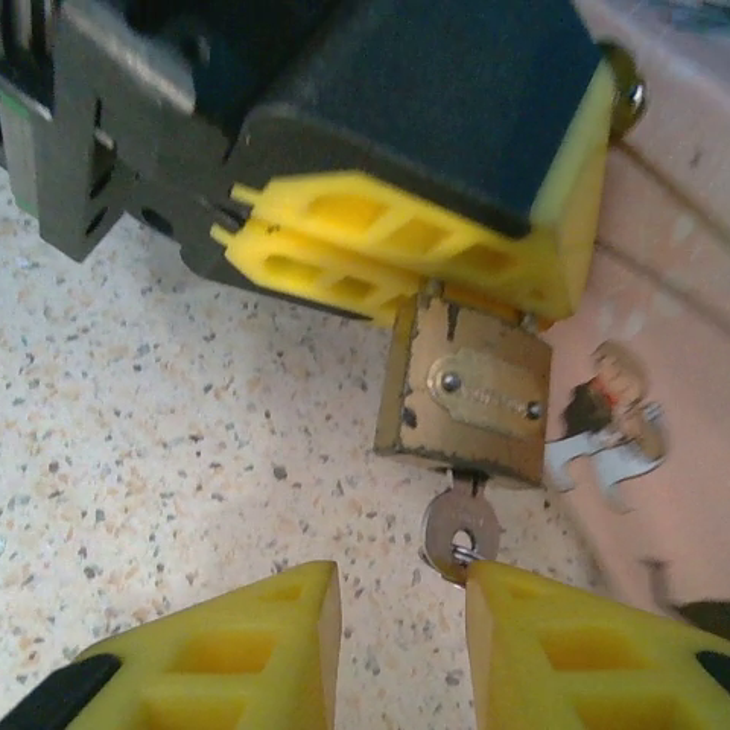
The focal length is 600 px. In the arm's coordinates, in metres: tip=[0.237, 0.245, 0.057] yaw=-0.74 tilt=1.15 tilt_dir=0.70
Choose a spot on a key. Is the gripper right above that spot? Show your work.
Key: at (457, 536)
Where the gripper would land: (343, 661)
Error right in the picture ≈ 0.007 m
Error up in the picture ≈ 0.008 m
Picture right, in the arm's axes = (cos(yaw), sin(yaw)) = (cos(-0.74), sin(-0.74)) = (0.738, -0.674)
Picture up, in the arm's axes = (-sin(yaw), cos(yaw)) = (0.674, 0.738)
Move = error right × picture right + error up × picture up = 0.007 × (0.738, -0.674) + 0.008 × (0.674, 0.738) = (0.011, 0.001) m
Goal = tip + move = (0.237, 0.245) + (0.011, 0.001) = (0.248, 0.246) m
Length of the move = √(0.011² + 0.001²) = 0.011 m
Lined up (within 0.02 m)? 0.011 < 0.02, so yes
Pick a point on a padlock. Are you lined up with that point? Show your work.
Padlock: at (461, 393)
Where the gripper would land: (343, 661)
Error right in the picture ≈ 0.003 m
Error up in the picture ≈ 0.025 m
Picture right, in the arm's axes = (cos(yaw), sin(yaw)) = (cos(-0.74), sin(-0.74)) = (0.738, -0.674)
Picture up, in the arm's axes = (-sin(yaw), cos(yaw)) = (0.674, 0.738)
Move = error right × picture right + error up × picture up = 0.003 × (0.738, -0.674) + 0.025 × (0.674, 0.738) = (0.019, 0.016) m
Goal = tip + move = (0.237, 0.245) + (0.019, 0.016) = (0.256, 0.261) m
Length of the move = √(0.019² + 0.016²) = 0.025 m
Lined up (within 0.02 m)? 0.025 ≥ 0.02, so no
